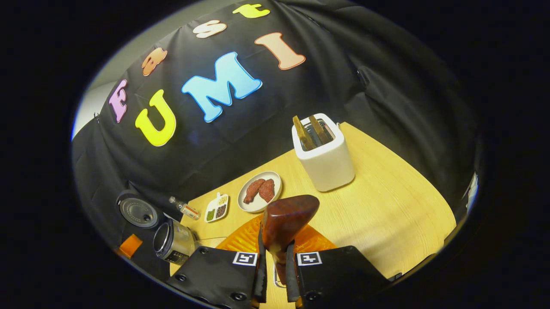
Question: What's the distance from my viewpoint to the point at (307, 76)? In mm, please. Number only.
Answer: 608

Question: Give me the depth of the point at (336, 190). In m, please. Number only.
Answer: 0.37

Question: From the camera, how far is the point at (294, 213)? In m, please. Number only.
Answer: 0.07

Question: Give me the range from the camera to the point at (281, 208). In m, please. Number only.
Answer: 0.08

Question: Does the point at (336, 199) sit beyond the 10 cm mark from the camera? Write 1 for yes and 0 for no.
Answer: 1

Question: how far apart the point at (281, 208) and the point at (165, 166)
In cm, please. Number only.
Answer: 94

